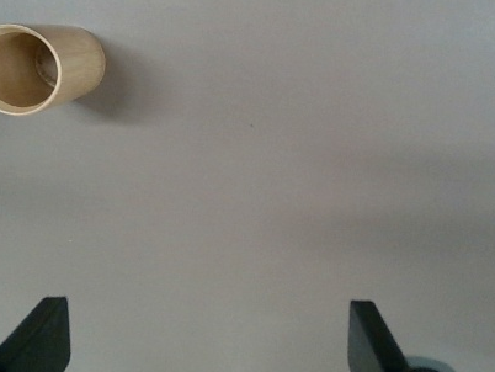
> How far should the end effector advance along its axis to be level with the tan cup at pixel 25,70?
344 mm.
> How much do the fingers need to go left or right to get in line with the tan cup at pixel 25,70?
Left: 215 mm.
